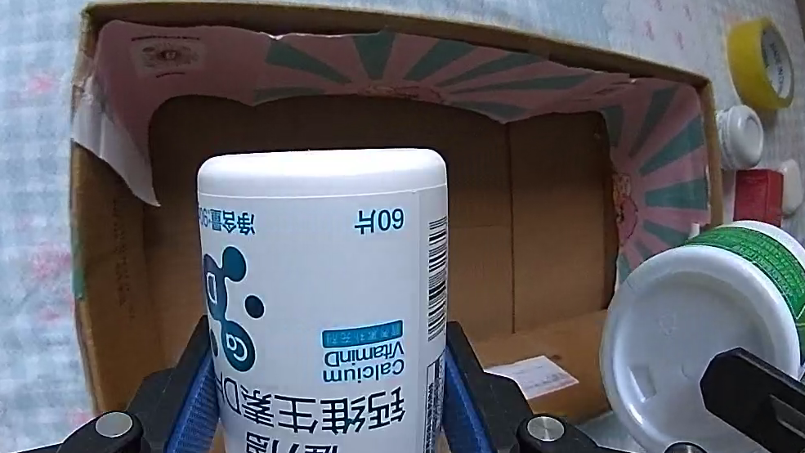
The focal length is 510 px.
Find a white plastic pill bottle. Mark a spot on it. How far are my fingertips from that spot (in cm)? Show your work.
Where the fingertips would meet: at (331, 336), depth ≈ 13.1 cm
White plastic pill bottle: at (324, 252), depth ≈ 7.6 cm
Ahead = object depth - fingertip depth = 7.6 - 13.1 = -5.5 cm
Right of the fingertips ≈ -0.1 cm
Down from the fingertips ≈ -2.8 cm
Total distance = √(ahead² + right² + down²) = √((-5.5)² + (-0.1)² + (-2.8)²) = 6.2 cm
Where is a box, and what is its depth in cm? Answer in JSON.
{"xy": [556, 204], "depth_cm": 29.6}
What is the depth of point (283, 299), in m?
0.077
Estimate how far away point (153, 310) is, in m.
0.228
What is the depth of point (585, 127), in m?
0.304
